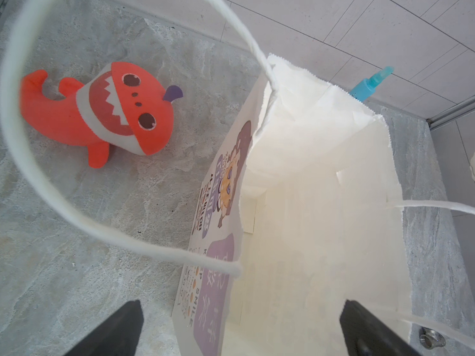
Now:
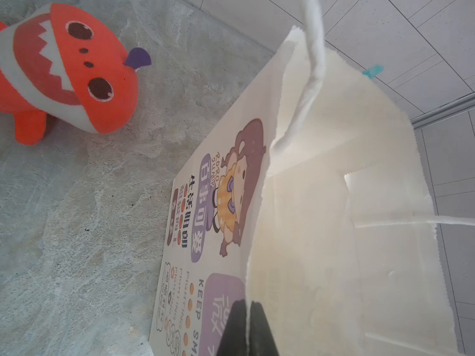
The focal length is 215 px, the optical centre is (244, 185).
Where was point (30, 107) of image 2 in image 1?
[99, 140]
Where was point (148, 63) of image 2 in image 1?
[181, 96]
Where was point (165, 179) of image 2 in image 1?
[197, 188]
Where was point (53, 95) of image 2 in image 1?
[115, 130]
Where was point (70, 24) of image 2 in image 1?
[125, 76]
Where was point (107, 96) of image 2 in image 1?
[151, 126]
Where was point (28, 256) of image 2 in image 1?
[99, 252]
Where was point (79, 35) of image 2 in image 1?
[131, 83]
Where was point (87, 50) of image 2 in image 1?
[137, 94]
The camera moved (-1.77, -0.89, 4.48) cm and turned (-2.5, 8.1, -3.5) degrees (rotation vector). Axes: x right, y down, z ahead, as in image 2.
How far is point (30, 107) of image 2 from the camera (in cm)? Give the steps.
Same point in image 1: (99, 140)
Lens distortion: small
Without the rotation = (99, 140) rotated by (2.5, -8.1, 3.5) degrees = (51, 113)
Disparity in x = 51 - 30 = 21 px
Pixels from centre = 51 - 244 = -193 px
Depth = (focal length * move right - pixels from centre * move ahead) / disparity = (215 * (-1.77) - (-193) * 4.48) / 21 = (-380.55 - (-864.64)) / 21 = 484.09 / 21 = 23.1 cm
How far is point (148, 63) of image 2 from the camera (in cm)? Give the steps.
Same point in image 1: (181, 96)
Lens distortion: small, but non-square pixels can throw off triangulation
Depth: about 26.6 cm
